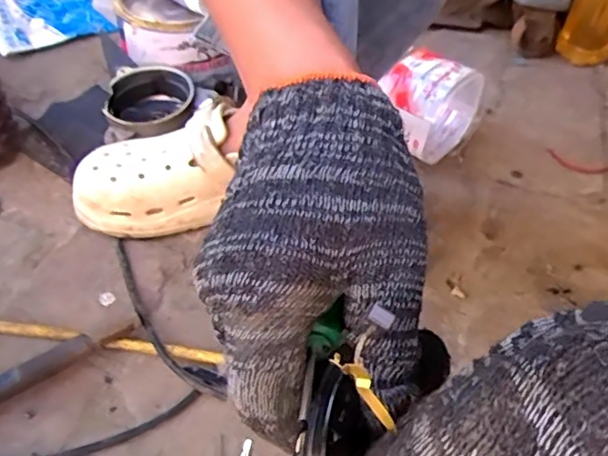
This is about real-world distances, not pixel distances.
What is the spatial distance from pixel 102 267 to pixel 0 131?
194 mm

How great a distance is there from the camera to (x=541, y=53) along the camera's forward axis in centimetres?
78.0

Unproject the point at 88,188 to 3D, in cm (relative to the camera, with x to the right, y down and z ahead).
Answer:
(-19.0, -3.4, 49.3)

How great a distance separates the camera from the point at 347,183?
186 millimetres

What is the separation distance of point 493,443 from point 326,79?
13.6 cm

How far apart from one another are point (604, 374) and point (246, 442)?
324 millimetres

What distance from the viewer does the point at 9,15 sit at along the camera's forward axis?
74.3cm

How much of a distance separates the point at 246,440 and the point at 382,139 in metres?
0.282

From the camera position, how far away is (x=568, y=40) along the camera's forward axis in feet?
2.517

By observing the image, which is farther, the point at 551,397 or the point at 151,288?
the point at 151,288

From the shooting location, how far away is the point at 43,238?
1.709 feet

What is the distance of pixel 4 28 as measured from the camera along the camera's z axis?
72.4 cm

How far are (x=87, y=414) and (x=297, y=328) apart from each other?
1.004 ft

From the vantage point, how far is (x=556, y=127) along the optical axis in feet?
2.192

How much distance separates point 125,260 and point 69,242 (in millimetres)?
58

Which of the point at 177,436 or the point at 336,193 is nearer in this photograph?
the point at 336,193

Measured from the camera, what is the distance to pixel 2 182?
1.865 ft

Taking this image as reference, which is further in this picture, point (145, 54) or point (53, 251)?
point (145, 54)

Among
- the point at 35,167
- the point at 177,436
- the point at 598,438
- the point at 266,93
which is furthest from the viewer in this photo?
the point at 35,167

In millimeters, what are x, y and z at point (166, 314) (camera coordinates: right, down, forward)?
(-116, 73, 474)

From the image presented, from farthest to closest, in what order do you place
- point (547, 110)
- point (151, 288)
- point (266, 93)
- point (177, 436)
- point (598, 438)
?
point (547, 110)
point (151, 288)
point (177, 436)
point (266, 93)
point (598, 438)

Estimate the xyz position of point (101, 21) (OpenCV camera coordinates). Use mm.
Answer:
(-284, -289, 785)

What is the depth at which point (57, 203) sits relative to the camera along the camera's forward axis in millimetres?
549
